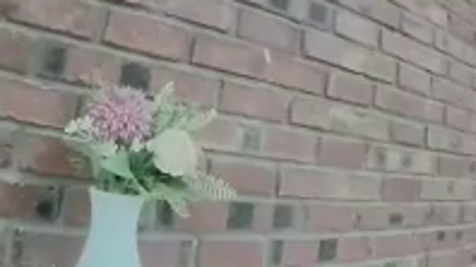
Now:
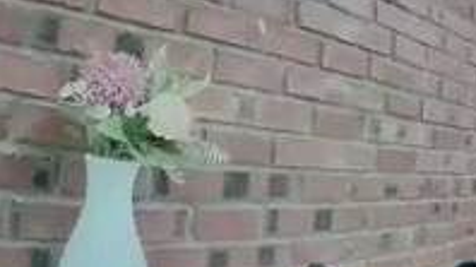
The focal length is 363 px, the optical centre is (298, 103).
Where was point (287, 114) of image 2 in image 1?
[292, 143]
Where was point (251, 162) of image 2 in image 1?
[255, 192]
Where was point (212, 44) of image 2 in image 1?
[218, 74]
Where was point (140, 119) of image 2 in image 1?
[146, 154]
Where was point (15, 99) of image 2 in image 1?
[19, 128]
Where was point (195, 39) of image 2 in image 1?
[201, 69]
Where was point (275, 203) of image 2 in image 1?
[279, 233]
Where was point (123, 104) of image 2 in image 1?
[130, 140]
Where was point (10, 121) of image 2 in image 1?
[14, 150]
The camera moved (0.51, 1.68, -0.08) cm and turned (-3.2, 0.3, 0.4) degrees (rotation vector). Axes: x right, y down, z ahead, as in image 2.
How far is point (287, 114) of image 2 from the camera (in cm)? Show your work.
In image 1: (292, 143)
Lens distortion: small
Without the rotation = (292, 143) rotated by (3.2, -0.3, -0.4) degrees = (290, 123)
Disparity in y = 123 - 114 = 9 px, too small to triangulate
Estimated depth: about 61.2 cm
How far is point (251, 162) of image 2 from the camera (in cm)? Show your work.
In image 1: (255, 192)
Lens distortion: small
Without the rotation = (255, 192) rotated by (3.2, -0.3, -0.4) degrees = (254, 171)
Disparity in y = 171 - 162 = 9 px, too small to triangulate
Estimated depth: about 57.3 cm
